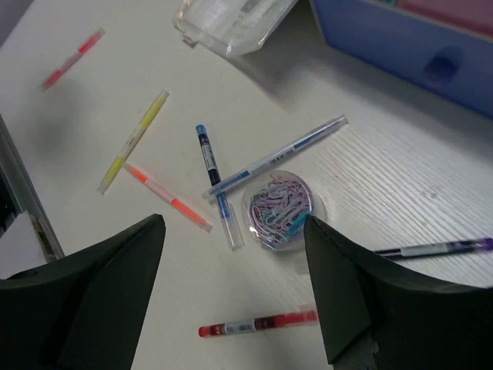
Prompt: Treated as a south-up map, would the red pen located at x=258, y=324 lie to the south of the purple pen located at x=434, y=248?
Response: no

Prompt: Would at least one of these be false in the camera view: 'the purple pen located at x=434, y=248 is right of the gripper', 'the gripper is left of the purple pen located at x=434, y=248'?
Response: no

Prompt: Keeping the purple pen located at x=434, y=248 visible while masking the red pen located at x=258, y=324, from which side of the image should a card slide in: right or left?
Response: left

